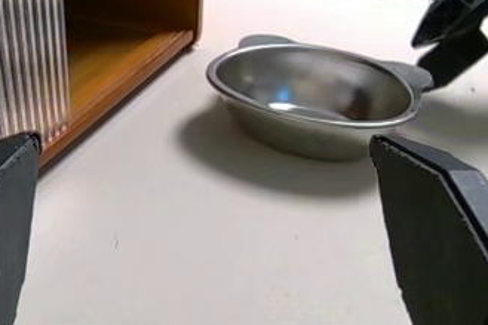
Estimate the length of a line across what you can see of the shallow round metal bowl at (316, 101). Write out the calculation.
Actual span ≈ 13.3 cm
Endpoints: (208, 79), (407, 121)
Apparent span = √((407 − 208)² + (121 − 79)²) = 203 px
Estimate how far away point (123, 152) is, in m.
0.388
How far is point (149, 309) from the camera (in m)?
0.265
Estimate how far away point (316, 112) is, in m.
0.446
